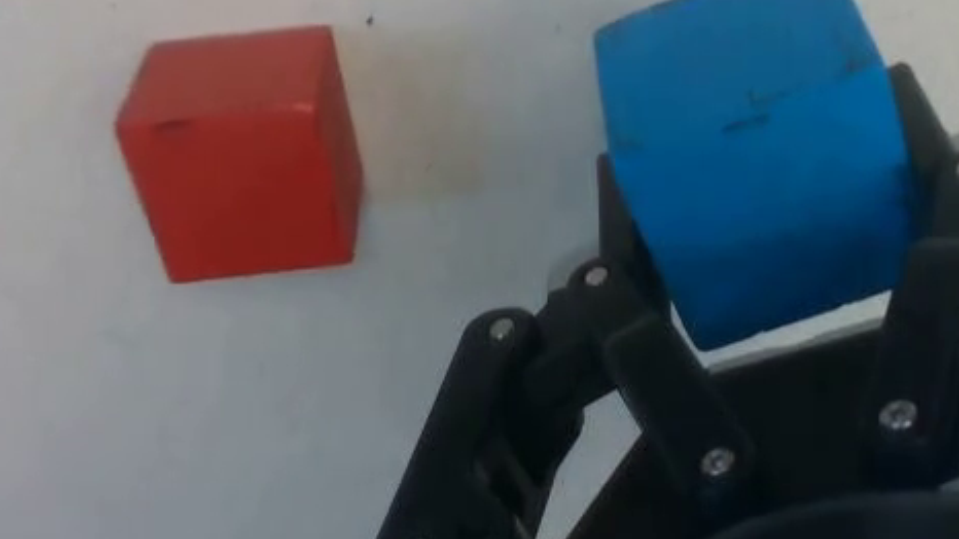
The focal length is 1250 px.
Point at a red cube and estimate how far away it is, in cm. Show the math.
Location: (243, 151)
Endpoints: (226, 36), (252, 273)
Size in pixels = √((252 - 226)² + (273 - 36)²) = 238 px
Real size ≈ 6.5 cm
Distance from the camera = focal length × real size / size in pixels = 1250 × 6.5 / 238 = 34.1 cm
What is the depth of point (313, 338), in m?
0.413
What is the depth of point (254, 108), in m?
0.311
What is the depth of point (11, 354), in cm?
40.5
